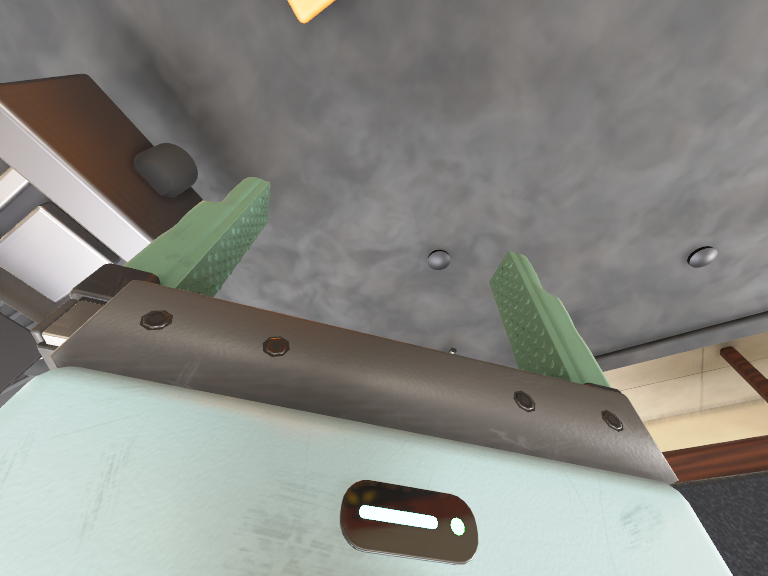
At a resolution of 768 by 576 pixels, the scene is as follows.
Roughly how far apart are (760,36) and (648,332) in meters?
0.250

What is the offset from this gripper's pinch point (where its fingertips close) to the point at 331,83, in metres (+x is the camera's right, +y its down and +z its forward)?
(-0.037, -0.111, 0.063)

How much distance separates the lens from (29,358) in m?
0.297

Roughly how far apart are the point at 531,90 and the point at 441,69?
0.061 meters

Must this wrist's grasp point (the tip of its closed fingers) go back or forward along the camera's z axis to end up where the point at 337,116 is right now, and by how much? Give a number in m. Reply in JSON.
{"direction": "forward", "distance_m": 0.075}

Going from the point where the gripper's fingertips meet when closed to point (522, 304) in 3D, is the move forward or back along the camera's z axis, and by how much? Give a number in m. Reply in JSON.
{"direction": "back", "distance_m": 0.021}

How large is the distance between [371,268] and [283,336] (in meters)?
0.244

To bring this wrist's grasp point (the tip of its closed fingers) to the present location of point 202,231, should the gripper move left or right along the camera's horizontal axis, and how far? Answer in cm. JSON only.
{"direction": "left", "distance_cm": 5.8}

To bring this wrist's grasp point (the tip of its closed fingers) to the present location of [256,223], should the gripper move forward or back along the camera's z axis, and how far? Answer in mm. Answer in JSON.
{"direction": "back", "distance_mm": 19}

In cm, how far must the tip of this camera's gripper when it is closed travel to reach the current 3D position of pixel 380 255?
14.4

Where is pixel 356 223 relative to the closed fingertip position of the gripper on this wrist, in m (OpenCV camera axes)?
(-0.026, -0.031, 0.125)

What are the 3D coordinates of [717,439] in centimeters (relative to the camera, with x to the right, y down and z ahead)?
(163.4, 74.2, 158.3)

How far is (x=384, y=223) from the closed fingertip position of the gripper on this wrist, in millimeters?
128

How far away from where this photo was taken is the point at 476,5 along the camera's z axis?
18.7 centimetres

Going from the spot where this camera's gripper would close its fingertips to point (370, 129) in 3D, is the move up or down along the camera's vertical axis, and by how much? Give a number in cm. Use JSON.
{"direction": "up", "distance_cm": 8.9}

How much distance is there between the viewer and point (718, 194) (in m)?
0.246

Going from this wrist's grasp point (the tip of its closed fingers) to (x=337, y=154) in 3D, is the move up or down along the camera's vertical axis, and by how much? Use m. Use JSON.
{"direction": "up", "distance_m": 0.076}

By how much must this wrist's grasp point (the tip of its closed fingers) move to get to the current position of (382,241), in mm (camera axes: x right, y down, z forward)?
(-4, -17, 135)

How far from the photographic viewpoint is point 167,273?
0.081 metres

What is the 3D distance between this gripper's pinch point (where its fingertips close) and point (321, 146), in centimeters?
12.9
